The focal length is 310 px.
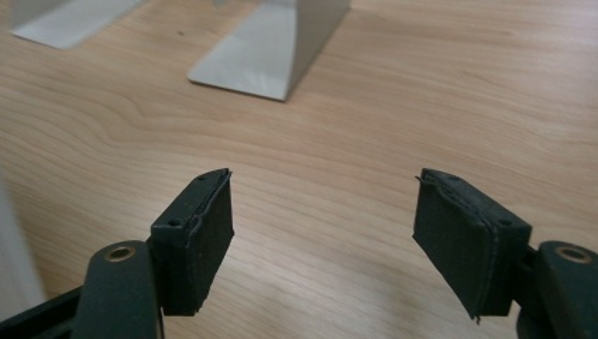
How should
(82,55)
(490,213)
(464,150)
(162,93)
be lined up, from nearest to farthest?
(490,213) → (464,150) → (162,93) → (82,55)

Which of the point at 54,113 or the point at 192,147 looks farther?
the point at 54,113

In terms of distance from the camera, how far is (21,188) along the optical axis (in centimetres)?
18.0

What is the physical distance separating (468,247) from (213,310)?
10.2 cm

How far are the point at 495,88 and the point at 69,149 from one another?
0.272 metres

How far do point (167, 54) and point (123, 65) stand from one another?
0.120 ft

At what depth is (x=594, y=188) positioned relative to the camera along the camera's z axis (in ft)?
0.466

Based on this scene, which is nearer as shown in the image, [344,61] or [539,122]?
[539,122]

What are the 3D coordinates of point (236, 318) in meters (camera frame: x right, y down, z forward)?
(-0.025, 0.061, 0.124)

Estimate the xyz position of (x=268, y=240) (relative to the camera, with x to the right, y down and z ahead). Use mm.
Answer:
(-14, 34, 144)

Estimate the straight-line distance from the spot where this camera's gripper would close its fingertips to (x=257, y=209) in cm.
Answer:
5.3

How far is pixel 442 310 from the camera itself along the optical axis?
0.390 feet

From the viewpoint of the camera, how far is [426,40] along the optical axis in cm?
22.7

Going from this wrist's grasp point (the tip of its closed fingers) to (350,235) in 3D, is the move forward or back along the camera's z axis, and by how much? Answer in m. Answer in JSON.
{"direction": "forward", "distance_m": 0.029}

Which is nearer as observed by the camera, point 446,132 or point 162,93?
point 446,132

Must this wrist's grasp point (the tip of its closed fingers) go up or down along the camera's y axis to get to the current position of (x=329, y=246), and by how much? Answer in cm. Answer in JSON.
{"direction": "down", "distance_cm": 2.9}

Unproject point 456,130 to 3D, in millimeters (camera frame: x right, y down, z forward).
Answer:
(88, -22, 171)

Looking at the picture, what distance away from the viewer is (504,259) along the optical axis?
0.066m

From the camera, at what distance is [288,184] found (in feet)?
0.529

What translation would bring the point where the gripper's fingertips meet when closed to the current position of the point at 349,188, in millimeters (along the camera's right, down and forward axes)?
(17, 3, 43)

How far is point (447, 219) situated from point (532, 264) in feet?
0.068

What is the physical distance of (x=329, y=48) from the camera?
9.17 inches

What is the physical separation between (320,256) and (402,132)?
0.086 meters

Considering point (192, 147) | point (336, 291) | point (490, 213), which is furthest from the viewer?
point (192, 147)

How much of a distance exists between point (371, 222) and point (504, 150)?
3.27 inches

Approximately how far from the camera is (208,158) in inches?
7.00

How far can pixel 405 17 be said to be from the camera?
0.249 m
